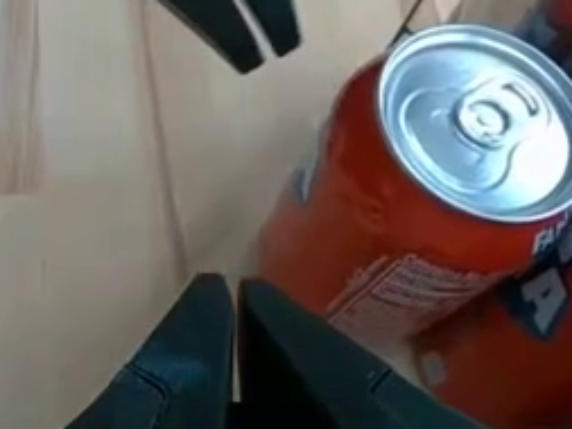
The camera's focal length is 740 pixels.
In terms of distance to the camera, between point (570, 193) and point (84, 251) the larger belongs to point (84, 251).
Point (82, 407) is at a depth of 11.3 inches.
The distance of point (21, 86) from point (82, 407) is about 6.1 inches.
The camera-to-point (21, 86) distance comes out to 13.3 inches.
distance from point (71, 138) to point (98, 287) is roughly 2.9 inches
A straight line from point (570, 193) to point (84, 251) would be 8.0 inches long.
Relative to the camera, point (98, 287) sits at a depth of 12.1 inches.
